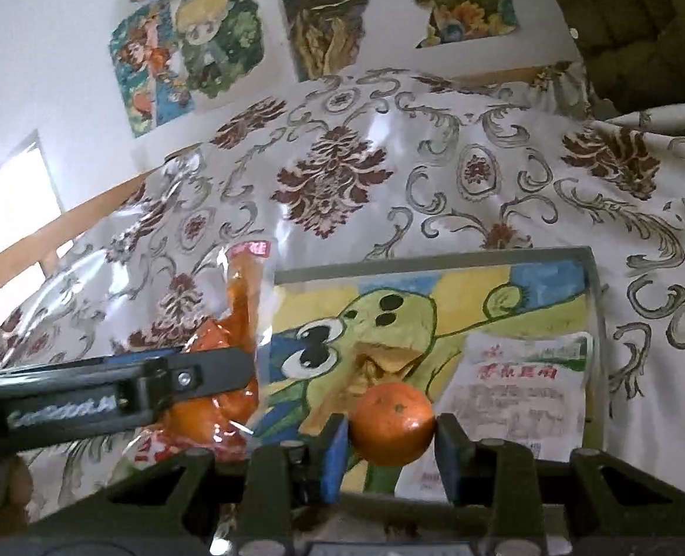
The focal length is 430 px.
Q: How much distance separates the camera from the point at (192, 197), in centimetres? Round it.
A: Roughly 67 cm from the viewpoint.
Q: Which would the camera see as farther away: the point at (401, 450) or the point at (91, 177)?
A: I think the point at (91, 177).
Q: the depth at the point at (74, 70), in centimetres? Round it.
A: That's 113 cm.
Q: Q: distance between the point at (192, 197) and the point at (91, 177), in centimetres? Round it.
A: Roughly 92 cm.
